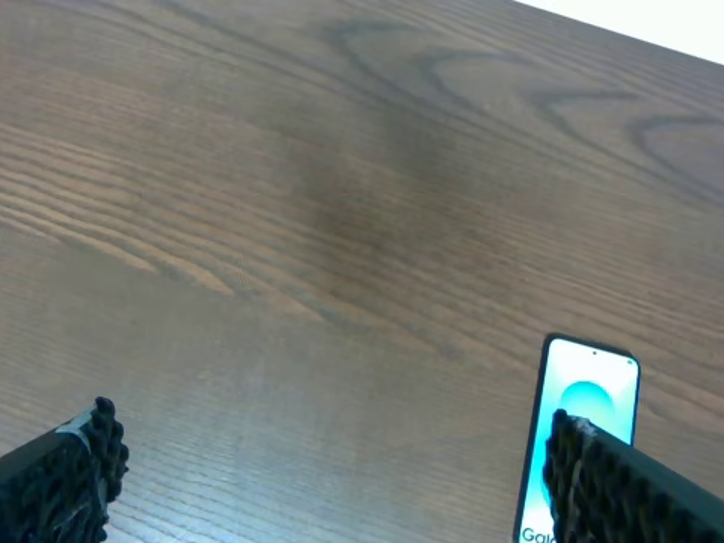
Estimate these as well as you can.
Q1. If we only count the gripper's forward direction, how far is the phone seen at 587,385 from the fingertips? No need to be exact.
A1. 22 cm

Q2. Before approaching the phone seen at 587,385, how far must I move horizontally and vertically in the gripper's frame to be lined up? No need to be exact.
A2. right 19 cm, then down 17 cm

